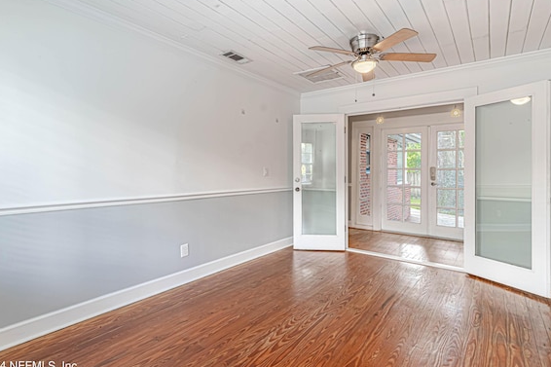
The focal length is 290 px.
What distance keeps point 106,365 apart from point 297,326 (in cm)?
128

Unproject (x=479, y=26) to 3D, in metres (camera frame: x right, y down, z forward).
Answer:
(1.80, -1.38, 2.52)

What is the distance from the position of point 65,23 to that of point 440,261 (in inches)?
184

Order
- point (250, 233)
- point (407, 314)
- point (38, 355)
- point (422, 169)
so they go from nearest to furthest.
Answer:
point (38, 355), point (407, 314), point (250, 233), point (422, 169)

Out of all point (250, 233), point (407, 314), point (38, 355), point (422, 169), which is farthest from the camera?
point (422, 169)

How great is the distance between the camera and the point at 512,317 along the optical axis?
7.69 feet

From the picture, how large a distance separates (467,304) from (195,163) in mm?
2950

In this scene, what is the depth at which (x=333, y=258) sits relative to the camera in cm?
401

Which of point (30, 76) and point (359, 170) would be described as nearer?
point (30, 76)

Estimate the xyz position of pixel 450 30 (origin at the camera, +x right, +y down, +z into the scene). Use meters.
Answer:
(1.58, -1.39, 2.60)

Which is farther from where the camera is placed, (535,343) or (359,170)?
(359,170)

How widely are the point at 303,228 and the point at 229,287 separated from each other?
1.75m

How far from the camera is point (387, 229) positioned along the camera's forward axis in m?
5.77

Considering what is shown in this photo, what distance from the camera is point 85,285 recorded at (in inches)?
94.1

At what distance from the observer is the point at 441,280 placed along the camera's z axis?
3158 mm

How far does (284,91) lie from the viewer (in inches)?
176

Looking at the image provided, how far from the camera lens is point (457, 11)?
7.47 feet

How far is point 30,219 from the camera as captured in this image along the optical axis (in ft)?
6.92

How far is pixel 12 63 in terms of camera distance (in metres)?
2.01

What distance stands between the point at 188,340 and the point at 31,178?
62.5 inches

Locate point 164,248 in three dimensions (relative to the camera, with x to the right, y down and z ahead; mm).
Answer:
(-1099, 643, 2950)

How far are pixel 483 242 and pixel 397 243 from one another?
164 cm

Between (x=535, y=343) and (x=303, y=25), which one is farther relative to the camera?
(x=303, y=25)
